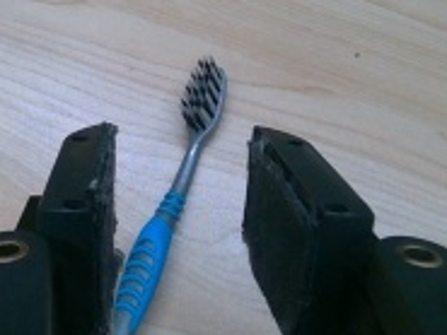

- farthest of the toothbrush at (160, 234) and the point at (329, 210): the toothbrush at (160, 234)
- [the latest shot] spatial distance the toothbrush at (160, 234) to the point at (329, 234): 10.7 centimetres
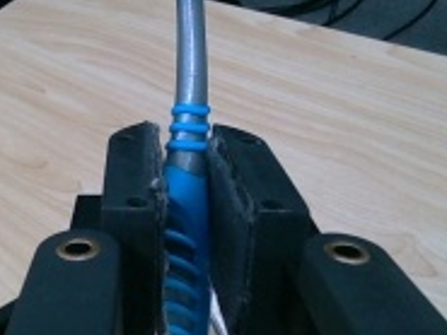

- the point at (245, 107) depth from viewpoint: 39.7 centimetres
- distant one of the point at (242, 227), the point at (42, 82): the point at (42, 82)
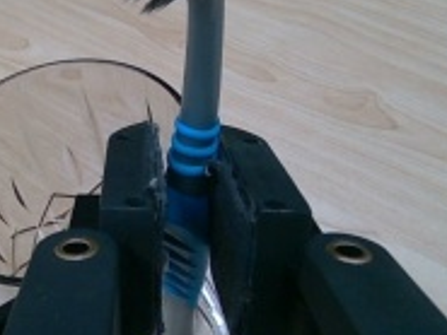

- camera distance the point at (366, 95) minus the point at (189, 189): 19.5 centimetres
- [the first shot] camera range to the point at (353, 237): 7.8 centimetres
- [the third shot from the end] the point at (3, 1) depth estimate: 22.3 centimetres
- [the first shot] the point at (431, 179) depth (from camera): 21.5 centimetres
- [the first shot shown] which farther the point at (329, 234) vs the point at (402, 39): the point at (402, 39)
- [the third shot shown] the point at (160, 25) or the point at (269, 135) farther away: the point at (160, 25)
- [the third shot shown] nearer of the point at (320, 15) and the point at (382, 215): the point at (382, 215)
